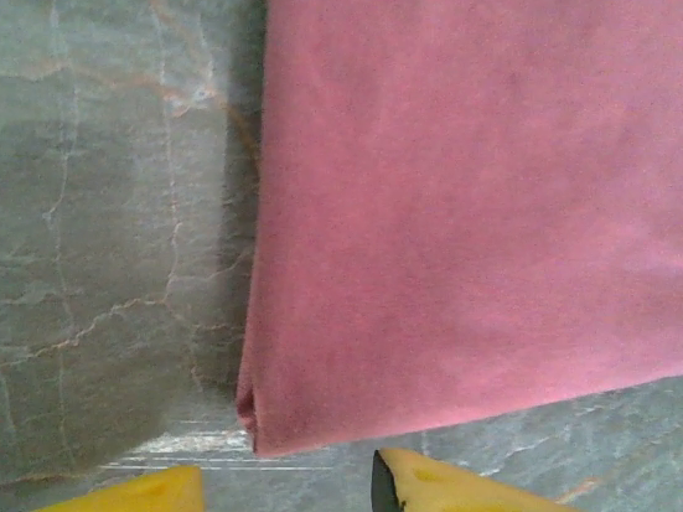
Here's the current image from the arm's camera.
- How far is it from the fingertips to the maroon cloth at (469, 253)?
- 2.8 inches
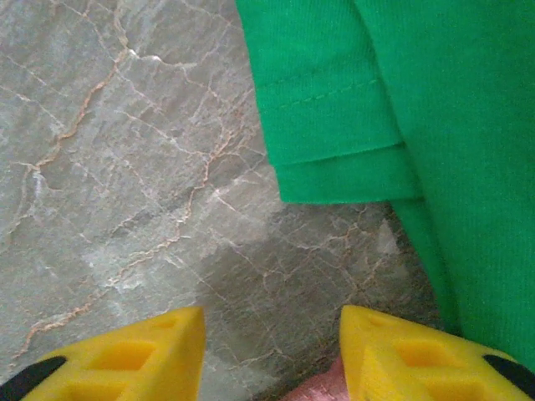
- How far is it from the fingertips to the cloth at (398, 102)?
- 2.6 inches
